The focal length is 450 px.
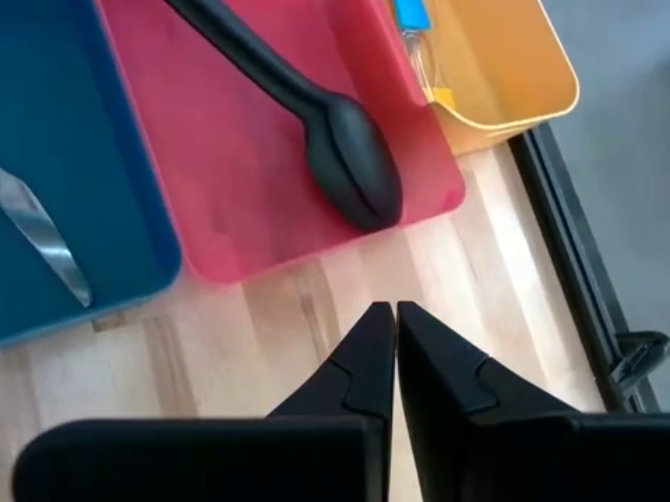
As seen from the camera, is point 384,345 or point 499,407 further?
point 384,345

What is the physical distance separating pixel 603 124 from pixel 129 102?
2.124 meters

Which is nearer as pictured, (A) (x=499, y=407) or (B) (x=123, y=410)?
(A) (x=499, y=407)

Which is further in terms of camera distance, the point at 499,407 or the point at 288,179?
the point at 288,179

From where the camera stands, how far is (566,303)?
39.1cm

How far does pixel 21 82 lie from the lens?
0.287 meters

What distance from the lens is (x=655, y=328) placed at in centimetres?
168.5

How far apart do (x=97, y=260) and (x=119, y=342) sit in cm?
5.0

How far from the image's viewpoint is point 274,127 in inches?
13.32

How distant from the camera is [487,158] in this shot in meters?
0.404

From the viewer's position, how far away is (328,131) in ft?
0.970

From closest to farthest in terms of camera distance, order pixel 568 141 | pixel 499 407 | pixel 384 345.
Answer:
pixel 499 407 < pixel 384 345 < pixel 568 141

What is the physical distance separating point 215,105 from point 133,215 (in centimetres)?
9.9

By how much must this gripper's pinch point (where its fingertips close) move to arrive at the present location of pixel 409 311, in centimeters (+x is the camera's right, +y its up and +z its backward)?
(0.0, 0.5, 1.0)

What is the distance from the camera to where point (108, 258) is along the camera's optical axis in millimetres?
275

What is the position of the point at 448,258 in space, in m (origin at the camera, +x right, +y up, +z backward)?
(0.091, -0.006, -0.361)

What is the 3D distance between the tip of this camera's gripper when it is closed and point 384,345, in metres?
0.028

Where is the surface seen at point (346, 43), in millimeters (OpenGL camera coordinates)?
(10, 167, -366)

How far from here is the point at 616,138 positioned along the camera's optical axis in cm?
189.2

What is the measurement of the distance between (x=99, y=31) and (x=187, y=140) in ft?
0.259

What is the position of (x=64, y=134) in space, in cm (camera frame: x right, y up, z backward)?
(-16.5, 7.2, -28.7)

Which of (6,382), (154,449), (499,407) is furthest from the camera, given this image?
(6,382)

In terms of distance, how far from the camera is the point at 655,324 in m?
1.690

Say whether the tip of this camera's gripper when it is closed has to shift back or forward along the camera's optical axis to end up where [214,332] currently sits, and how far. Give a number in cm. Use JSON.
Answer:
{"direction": "forward", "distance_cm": 17.9}

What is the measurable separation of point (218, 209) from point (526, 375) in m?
0.269

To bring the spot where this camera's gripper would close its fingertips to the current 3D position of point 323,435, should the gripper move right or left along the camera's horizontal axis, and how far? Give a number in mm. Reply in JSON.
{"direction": "left", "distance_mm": 17}

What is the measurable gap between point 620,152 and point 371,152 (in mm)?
2016
